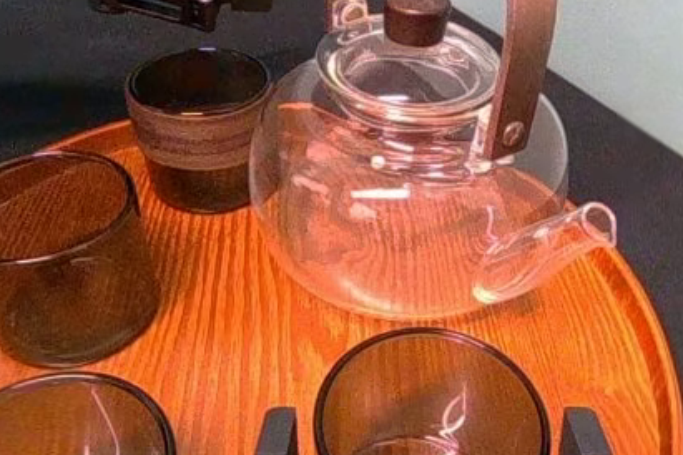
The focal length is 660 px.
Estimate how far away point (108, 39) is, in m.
0.479
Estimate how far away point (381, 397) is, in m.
0.207
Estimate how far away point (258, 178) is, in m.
0.288
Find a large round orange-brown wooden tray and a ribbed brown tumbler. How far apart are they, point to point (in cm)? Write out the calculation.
Large round orange-brown wooden tray: pixel (630, 371), depth ≈ 27.2 cm
Ribbed brown tumbler: pixel (196, 130), depth ≈ 30.0 cm
Offset in the image plane ≈ 21.7 cm
Depth offset = 30.0 - 27.2 = 2.8 cm
Total distance = √(offset in the image plane² + depth offset²) = √(21.7² + 2.8²) = 21.9 cm
